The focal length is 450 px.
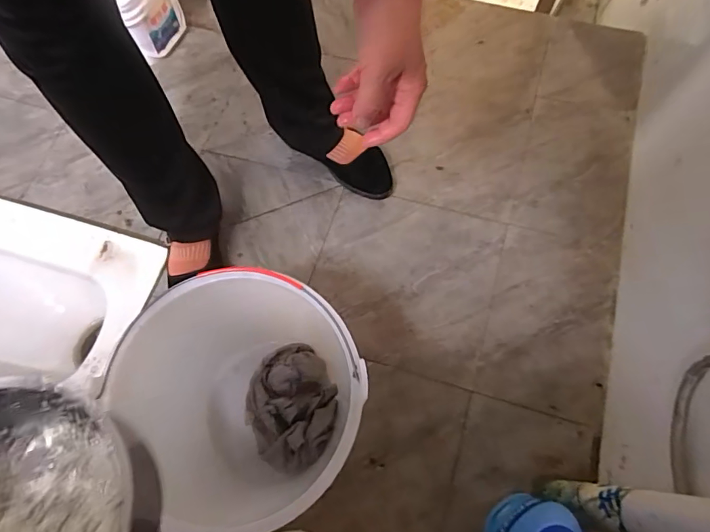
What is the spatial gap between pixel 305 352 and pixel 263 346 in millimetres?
99

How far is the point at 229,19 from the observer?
1.976 ft

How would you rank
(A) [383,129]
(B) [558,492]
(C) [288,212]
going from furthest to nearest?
(C) [288,212] → (B) [558,492] → (A) [383,129]

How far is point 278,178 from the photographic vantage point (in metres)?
0.866

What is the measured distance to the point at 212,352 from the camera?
2.379ft

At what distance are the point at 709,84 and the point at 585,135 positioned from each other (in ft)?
0.774

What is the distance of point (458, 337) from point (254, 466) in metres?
0.376

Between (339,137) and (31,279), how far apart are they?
0.709m

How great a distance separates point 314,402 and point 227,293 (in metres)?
0.227

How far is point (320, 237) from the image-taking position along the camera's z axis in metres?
0.815

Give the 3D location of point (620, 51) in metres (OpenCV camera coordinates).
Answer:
(0.564, -0.456, 0.957)

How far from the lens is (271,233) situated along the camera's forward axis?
82.8 cm

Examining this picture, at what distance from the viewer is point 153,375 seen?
0.681 m

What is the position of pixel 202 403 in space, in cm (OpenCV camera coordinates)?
(-23.6, 21.3, 70.4)

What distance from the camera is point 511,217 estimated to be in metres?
0.839

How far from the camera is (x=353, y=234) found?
0.819 m

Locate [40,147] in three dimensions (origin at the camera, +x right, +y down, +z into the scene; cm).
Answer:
(-63.5, -24.1, 91.8)

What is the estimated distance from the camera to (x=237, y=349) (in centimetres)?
73.7

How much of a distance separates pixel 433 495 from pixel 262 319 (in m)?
0.372

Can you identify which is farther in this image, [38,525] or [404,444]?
[404,444]

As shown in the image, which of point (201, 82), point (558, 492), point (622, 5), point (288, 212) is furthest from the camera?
point (622, 5)

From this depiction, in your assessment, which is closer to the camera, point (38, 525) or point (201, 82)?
point (38, 525)

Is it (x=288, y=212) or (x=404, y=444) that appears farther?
(x=288, y=212)
